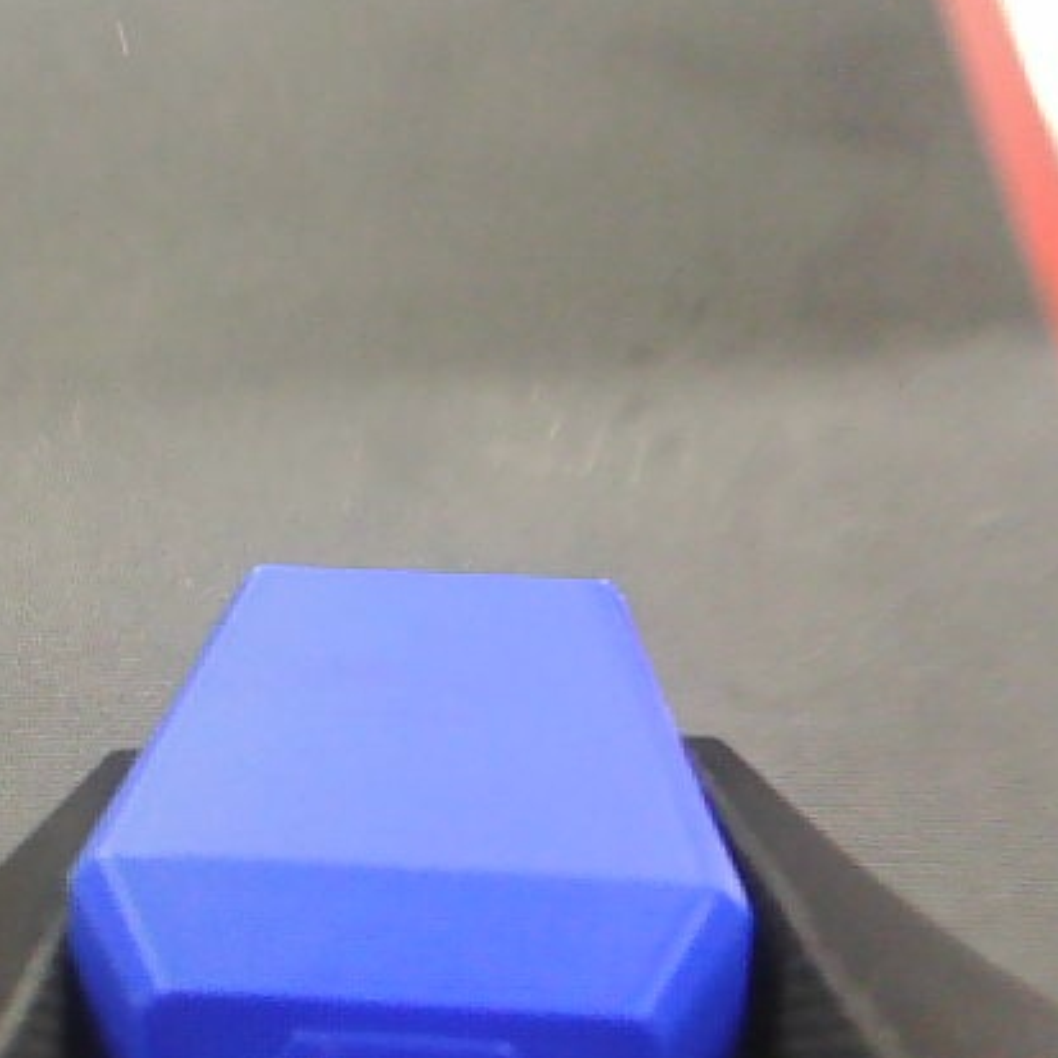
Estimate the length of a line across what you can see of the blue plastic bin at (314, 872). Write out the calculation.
Actual span ≈ 4.7 cm
Opposite edges: (75, 872), (739, 872)
Span in the image = 739 − 75 = 664 px
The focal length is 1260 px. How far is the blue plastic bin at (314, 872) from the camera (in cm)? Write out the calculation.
Depth = focal length × actual span ÷ span in the image = 1260 × 4.7 ÷ 664 = 8.9 cm
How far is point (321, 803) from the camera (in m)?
0.10
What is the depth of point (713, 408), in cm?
55.0
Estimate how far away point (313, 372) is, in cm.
57.9
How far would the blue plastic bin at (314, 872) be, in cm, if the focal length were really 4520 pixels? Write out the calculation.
Depth = focal length × actual span ÷ span in the image = 4520 × 4.7 ÷ 664 = 32.0 cm
